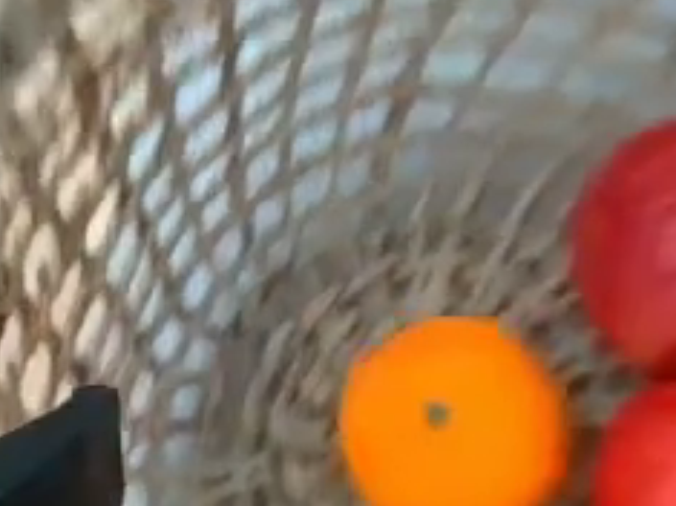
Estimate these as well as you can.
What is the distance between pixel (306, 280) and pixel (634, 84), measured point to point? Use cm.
14.5 cm
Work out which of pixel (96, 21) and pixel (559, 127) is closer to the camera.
pixel (96, 21)
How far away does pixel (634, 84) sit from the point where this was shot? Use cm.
32.3 cm
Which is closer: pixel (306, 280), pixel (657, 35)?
pixel (657, 35)
